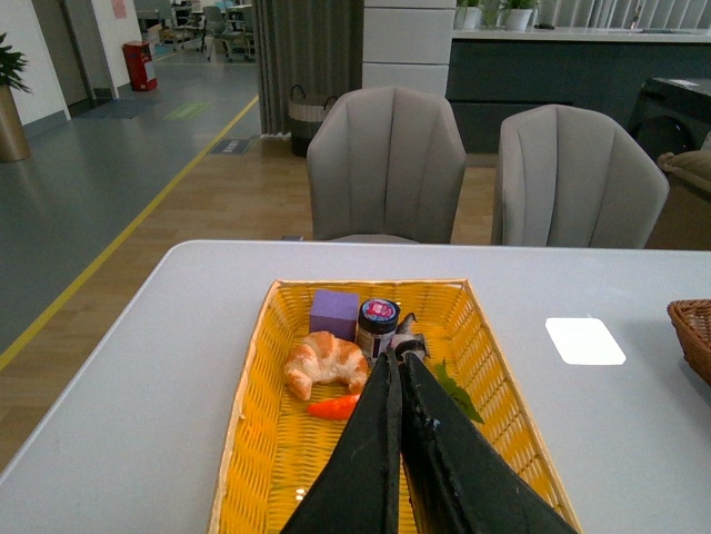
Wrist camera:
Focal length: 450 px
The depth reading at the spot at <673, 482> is 43.8 centimeters.
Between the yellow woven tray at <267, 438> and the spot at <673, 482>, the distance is 40.7 centimeters.
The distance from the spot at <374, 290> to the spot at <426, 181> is 62.2 centimeters.
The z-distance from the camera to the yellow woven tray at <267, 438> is 43.8 centimeters.
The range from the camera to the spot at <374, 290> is 60.6 centimeters.
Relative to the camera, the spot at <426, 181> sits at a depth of 114.9 centimeters.
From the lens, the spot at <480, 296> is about 69.7 centimeters away.
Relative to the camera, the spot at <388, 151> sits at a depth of 115.9 centimeters.
